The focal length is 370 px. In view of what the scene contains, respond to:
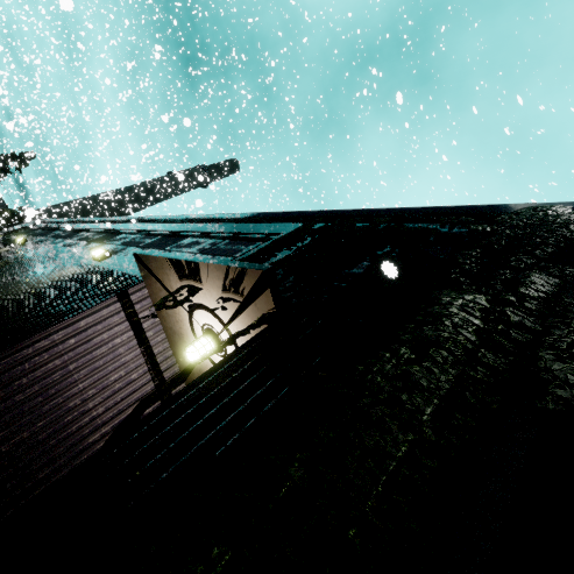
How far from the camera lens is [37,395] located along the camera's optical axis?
4.91 m

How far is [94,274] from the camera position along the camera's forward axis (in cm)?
691

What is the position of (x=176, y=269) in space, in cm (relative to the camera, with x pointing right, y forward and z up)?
(-141, 470, 23)

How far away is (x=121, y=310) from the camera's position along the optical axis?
18.1ft

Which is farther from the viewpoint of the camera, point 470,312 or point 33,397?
point 33,397

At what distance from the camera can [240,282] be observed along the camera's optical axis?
149 inches

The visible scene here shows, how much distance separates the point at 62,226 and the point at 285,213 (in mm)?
13766

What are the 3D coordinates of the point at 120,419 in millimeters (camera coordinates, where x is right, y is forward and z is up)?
(-2530, 5762, -1994)

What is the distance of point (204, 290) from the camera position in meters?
4.43

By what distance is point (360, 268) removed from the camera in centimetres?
419

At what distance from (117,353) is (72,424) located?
1.07 m

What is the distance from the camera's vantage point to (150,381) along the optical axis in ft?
19.8

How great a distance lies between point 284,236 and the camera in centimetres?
569

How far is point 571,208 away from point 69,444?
6729 mm

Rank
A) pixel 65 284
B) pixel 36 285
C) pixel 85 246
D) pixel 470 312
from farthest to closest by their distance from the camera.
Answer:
pixel 85 246, pixel 36 285, pixel 65 284, pixel 470 312

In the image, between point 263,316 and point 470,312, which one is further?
point 263,316

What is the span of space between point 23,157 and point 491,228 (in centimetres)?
6980

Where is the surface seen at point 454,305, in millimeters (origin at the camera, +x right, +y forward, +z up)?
(1079, 2465, -113)

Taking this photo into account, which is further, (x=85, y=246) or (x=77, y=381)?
(x=85, y=246)

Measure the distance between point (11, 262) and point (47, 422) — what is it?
7543mm

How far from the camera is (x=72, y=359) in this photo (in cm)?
515

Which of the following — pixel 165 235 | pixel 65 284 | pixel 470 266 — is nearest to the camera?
pixel 470 266

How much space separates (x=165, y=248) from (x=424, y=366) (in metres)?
6.97
